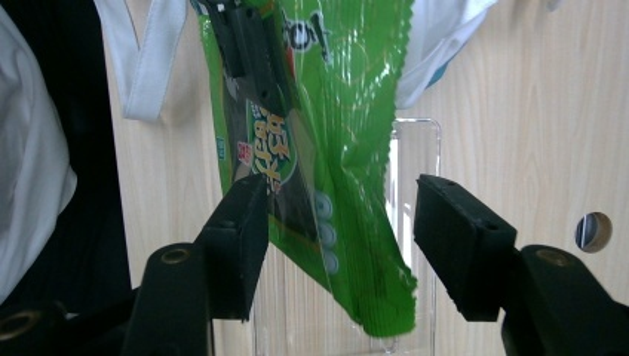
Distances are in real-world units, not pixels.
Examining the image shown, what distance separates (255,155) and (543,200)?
35.9 cm

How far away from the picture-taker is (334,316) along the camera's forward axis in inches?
13.69

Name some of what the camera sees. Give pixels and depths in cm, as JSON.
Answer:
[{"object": "packet", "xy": [327, 149], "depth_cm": 10.8}]

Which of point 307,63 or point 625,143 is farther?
point 625,143

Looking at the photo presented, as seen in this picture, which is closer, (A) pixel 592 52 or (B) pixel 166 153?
(B) pixel 166 153

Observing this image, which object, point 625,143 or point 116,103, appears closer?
point 116,103

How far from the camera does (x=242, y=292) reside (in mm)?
77

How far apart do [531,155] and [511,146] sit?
0.03 m

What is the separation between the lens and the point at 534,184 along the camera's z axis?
359mm

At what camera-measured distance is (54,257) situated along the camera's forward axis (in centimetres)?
35.9

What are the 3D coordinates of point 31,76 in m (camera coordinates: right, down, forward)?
(-0.270, -0.097, 0.307)

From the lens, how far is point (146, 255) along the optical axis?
0.32 m

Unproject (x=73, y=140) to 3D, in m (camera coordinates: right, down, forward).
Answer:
(-0.257, -0.040, 0.342)

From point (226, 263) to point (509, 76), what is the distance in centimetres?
37.2

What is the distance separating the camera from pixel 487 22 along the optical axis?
329 mm

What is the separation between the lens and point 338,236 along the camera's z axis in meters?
0.12

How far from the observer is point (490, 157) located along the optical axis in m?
0.35

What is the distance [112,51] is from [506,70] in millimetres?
387
